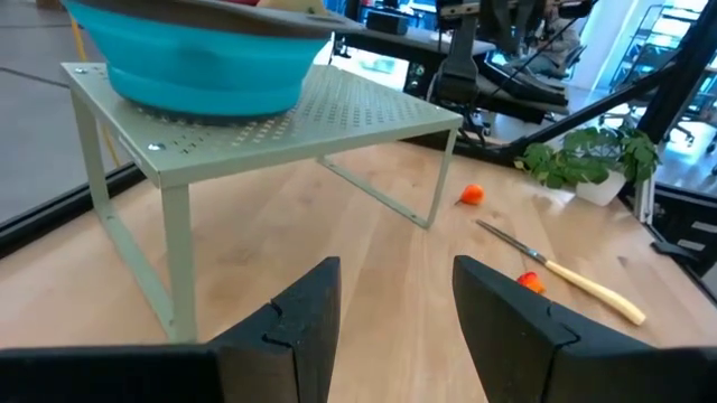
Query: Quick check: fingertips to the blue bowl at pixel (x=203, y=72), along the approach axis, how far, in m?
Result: 0.137 m
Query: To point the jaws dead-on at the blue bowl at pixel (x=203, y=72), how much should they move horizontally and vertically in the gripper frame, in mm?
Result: left 107 mm, up 57 mm
